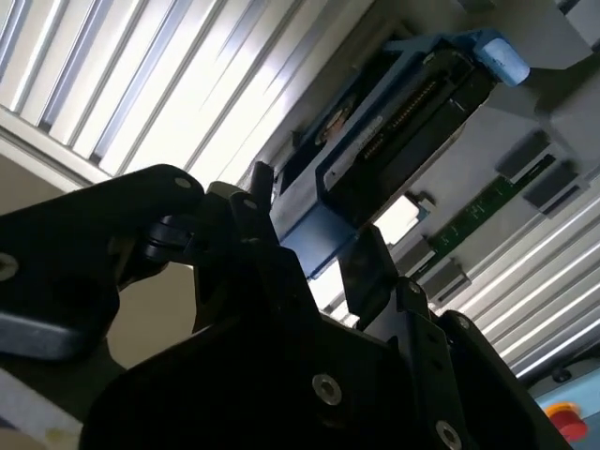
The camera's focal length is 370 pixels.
**What is the depth value of the spot at pixel (127, 266) in m? Format: JSON**
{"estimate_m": 0.090}

**depth check: the spot at pixel (435, 433) beyond the spot at pixel (213, 262)? Format: JSON**
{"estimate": false}

**Tell me how far it is between the spot at pixel (213, 262) and the spot at pixel (127, 266). In m, please. Format: JSON**
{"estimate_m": 0.022}

**Order the spot at pixel (248, 147) and the spot at pixel (450, 425) by distance to the camera: which is closest? Format: JSON**
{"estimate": "spot at pixel (450, 425)"}

**Which is nearest the camera out of the spot at pixel (286, 252) and the spot at pixel (247, 28)? Format: JSON**
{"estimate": "spot at pixel (286, 252)"}

**Let me check the distance from the spot at pixel (247, 28) to the spot at pixel (286, 252). In m, please. Format: JSON**
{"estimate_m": 0.207}

**Report the point-to-point distance between the spot at pixel (435, 433) and the spot at pixel (450, 425). In m, please. Format: JSON**
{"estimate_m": 0.006}

